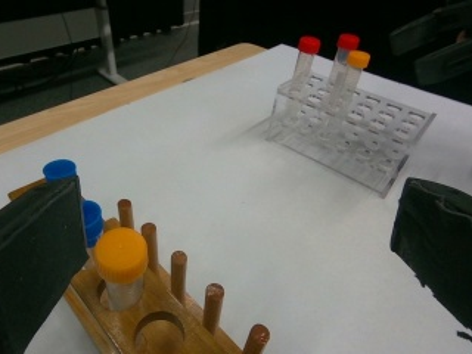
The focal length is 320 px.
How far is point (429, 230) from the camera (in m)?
0.073
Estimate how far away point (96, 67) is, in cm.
202.9
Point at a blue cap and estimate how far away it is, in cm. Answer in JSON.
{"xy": [92, 210], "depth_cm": 14.8}
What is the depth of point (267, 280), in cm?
26.1
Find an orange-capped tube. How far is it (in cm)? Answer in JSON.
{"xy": [120, 252], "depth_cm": 12.6}
